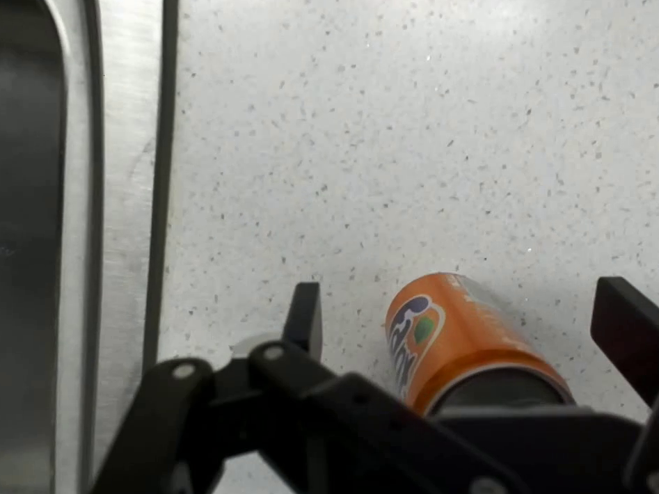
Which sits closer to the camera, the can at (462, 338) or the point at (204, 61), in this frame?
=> the can at (462, 338)
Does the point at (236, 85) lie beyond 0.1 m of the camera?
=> yes
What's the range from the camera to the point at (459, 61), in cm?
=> 25.4 cm
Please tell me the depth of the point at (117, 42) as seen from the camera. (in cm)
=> 24.2 cm
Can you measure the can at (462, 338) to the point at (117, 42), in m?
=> 0.202 m
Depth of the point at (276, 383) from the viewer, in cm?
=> 10.6 cm
